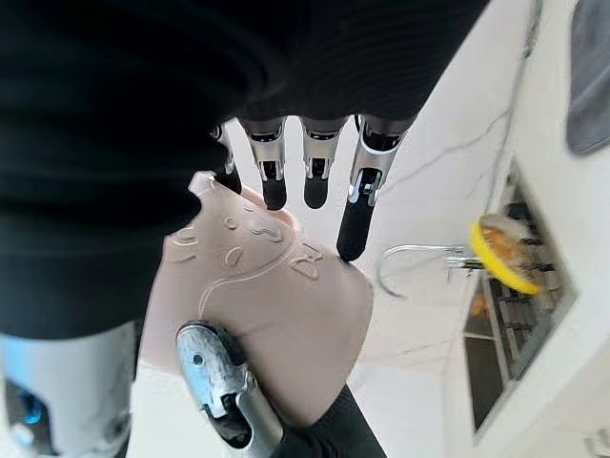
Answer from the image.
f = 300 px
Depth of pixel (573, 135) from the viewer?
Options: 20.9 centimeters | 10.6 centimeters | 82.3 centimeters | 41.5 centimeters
41.5 centimeters
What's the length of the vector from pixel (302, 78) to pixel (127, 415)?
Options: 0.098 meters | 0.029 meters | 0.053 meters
0.098 meters
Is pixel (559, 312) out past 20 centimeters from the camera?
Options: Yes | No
Yes
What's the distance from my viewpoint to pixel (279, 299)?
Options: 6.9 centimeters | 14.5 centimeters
14.5 centimeters
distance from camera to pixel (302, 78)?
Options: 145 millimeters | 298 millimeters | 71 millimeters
71 millimeters
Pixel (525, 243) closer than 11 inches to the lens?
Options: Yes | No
No
